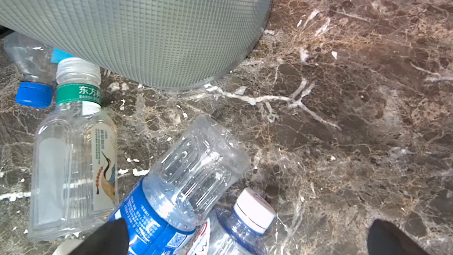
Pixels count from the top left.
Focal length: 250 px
<question>To have a horizontal scan of the image reach the green-collared bottle seen at x=74, y=175 only after the blue-labelled bottle seen at x=169, y=202, should it begin at the left or right edge?</question>
<answer>Right.</answer>
<question>A vertical line sweeps across the photo from right to left. Which does it reach last, the blue-labelled bottle seen at x=169, y=202 or the green-collared bottle seen at x=74, y=175?</question>
<answer>The green-collared bottle.</answer>
